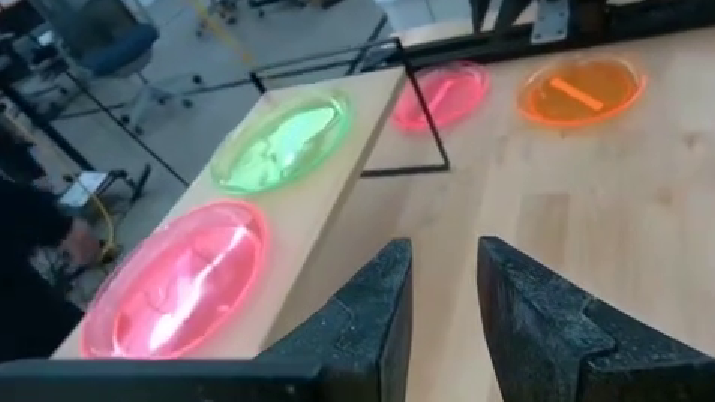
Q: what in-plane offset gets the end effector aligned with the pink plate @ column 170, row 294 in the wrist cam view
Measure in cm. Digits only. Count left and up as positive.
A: 19.0, -15.5
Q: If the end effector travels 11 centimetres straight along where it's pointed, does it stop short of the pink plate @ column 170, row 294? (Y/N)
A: Y.
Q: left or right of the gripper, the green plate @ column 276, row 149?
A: left
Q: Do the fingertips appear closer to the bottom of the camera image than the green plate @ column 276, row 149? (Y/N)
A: Y.
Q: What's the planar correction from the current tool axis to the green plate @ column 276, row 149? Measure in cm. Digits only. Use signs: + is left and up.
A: 13.5, -7.9
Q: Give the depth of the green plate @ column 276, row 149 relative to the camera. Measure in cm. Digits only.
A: 47.4
